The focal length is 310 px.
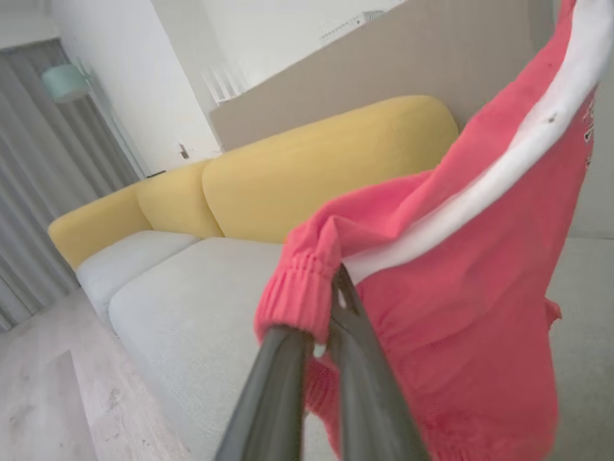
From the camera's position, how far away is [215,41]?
1.77 meters

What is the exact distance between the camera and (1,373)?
1.82 metres

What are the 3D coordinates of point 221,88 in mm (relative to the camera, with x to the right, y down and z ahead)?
(-453, -754, 1708)

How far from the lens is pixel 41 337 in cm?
211.1

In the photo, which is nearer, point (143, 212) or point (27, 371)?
point (27, 371)

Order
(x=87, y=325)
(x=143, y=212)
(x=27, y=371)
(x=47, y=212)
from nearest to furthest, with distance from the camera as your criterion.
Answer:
(x=27, y=371) < (x=87, y=325) < (x=143, y=212) < (x=47, y=212)

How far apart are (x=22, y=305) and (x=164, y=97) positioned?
2.24 metres

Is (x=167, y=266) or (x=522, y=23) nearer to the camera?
(x=522, y=23)

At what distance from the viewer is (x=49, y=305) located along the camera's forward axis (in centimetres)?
273.7

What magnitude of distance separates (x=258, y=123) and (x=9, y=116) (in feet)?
8.31

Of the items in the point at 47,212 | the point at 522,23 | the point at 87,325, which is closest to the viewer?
the point at 522,23

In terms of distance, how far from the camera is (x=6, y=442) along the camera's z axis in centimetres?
120.1

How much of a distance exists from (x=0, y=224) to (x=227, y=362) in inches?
121.56

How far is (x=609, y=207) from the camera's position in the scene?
894 mm

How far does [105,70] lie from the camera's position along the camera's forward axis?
2391 millimetres

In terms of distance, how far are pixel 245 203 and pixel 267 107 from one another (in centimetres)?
44.6

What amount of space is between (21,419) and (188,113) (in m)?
1.70

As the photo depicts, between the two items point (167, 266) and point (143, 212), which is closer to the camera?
point (167, 266)

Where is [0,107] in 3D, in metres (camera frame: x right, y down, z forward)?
(-2.501, -1.010, 2.559)

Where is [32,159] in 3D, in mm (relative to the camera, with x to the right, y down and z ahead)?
(-2343, -606, 2699)

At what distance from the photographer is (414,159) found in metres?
0.71

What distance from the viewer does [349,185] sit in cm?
81.5

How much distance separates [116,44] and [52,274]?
6.653ft
